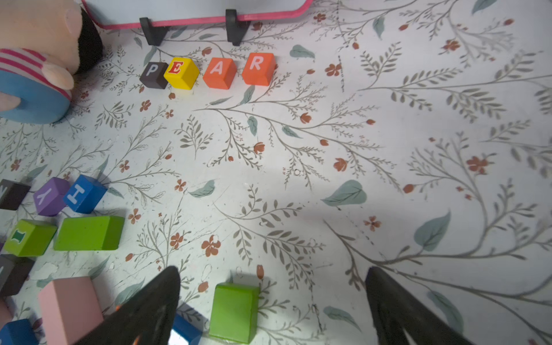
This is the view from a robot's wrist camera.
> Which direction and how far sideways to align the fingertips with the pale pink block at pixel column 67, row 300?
left by 0.168 m
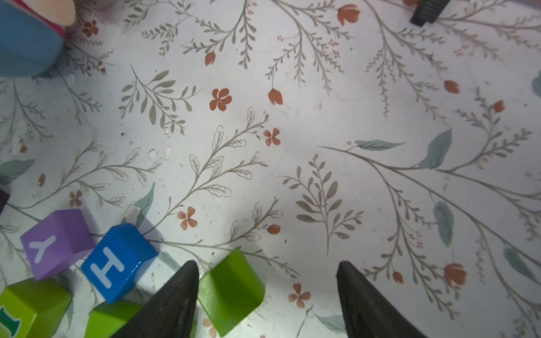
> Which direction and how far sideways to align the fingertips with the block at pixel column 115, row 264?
left by 0.092 m
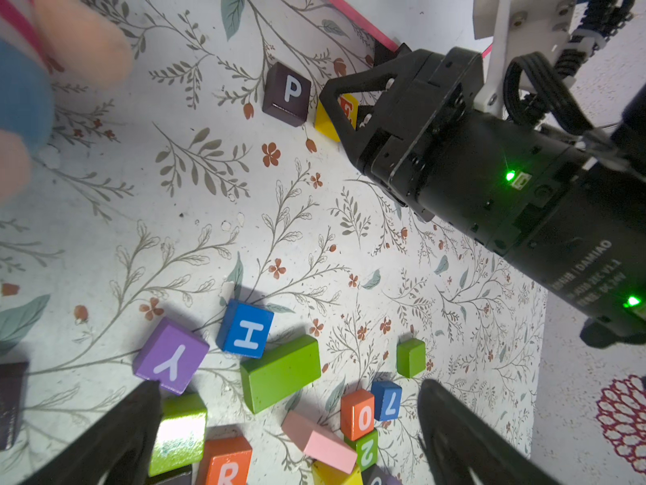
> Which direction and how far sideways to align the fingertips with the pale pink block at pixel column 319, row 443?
right by 0.016 m
